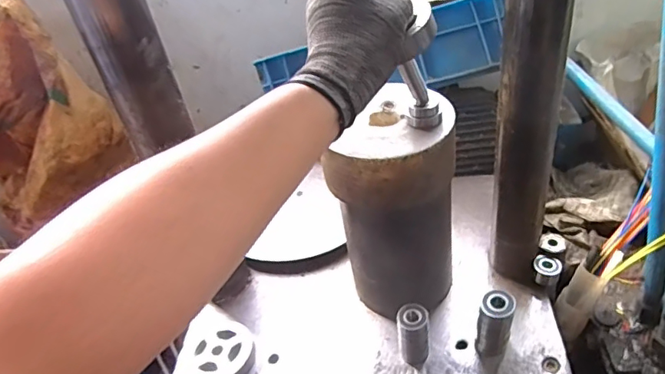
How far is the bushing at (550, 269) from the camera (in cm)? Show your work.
Endpoints: (545, 255), (545, 287)
True size ~ 4.2 cm
Size in pixels = 287 - 255 = 32 px
Focal length ~ 510 px
Depth = focal length * true size / size in pixels = 510 * 4.2 / 32 = 66.9 cm
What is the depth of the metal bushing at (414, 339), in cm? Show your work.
Endpoints: (413, 303), (414, 367)
True size ~ 7.3 cm
Size in pixels = sqrt((414 - 413)**2 + (367 - 303)**2) = 64 px
Depth = focal length * true size / size in pixels = 510 * 7.3 / 64 = 58.2 cm
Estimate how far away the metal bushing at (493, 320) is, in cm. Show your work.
Endpoints: (501, 290), (486, 358)
True size ~ 8.1 cm
Size in pixels = sqrt((501 - 486)**2 + (358 - 290)**2) = 70 px
Depth = focal length * true size / size in pixels = 510 * 8.1 / 70 = 59.0 cm
